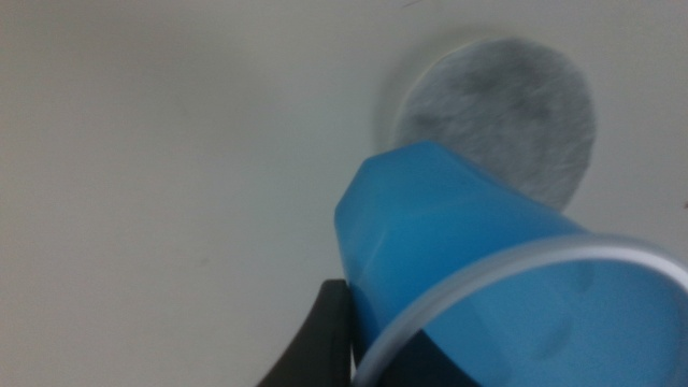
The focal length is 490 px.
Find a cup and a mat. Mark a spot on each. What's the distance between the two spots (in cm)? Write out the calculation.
Cup: pixel (452, 247), depth ≈ 17.3 cm
Mat: pixel (505, 108), depth ≈ 23.3 cm
Offset across the image ≈ 7.2 cm
Depth offset = 23.3 − 17.3 = 6.0 cm
Total distance = √(offset across the image² + depth offset²) = √(7.2² + 6.0²) = 9.4 cm
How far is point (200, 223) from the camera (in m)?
0.219
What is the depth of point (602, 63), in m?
0.235
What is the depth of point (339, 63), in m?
0.217
